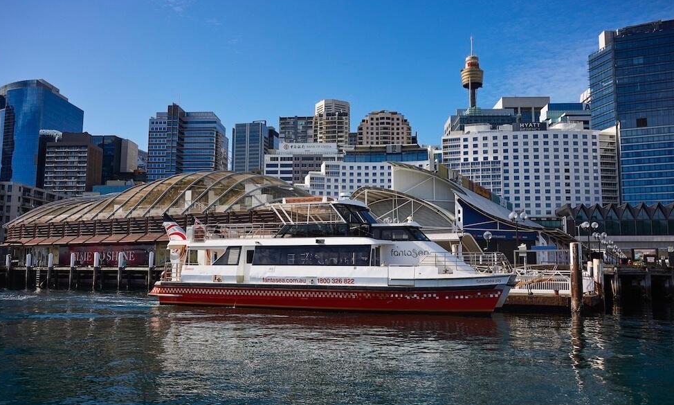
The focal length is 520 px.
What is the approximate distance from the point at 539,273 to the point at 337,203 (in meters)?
13.7

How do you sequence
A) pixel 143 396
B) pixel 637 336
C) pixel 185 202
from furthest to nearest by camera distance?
pixel 185 202
pixel 637 336
pixel 143 396

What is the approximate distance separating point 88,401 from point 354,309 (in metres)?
16.3

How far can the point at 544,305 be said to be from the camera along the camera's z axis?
28.5 meters

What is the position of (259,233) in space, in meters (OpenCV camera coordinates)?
(-4.83, 1.94, 32.56)

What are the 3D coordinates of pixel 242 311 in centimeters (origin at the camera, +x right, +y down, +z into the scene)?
(-522, 604, 2899)

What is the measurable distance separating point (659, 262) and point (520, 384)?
6045cm

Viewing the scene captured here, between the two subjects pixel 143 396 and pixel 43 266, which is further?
pixel 43 266

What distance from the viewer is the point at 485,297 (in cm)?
2592

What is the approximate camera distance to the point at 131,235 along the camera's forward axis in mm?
57127

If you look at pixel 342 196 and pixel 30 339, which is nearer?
pixel 30 339

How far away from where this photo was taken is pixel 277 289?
2914cm

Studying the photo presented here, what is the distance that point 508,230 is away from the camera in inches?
2119

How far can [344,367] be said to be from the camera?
1634cm

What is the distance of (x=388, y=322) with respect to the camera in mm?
25014

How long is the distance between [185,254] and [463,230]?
29.9m

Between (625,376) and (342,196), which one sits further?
(342,196)

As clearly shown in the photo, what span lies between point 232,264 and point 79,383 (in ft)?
53.9

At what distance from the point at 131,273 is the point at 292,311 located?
96.5 feet

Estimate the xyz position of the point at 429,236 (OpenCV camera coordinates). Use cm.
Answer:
(833, 306, 4718)

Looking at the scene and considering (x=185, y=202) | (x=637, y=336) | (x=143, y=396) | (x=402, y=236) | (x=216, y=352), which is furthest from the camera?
(x=185, y=202)

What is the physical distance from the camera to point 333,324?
24.6 metres

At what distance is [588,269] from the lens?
3551 cm
